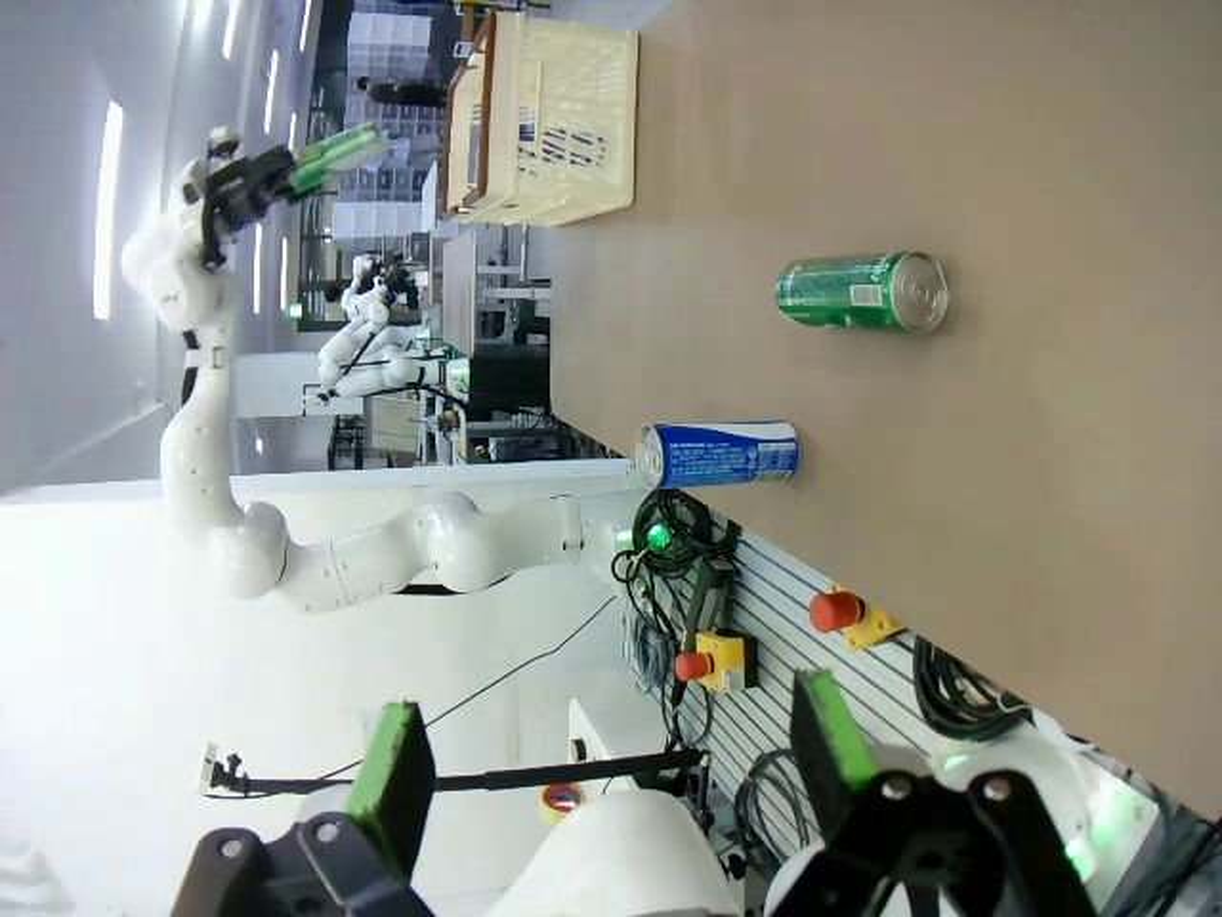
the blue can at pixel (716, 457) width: 4.9 centimeters.
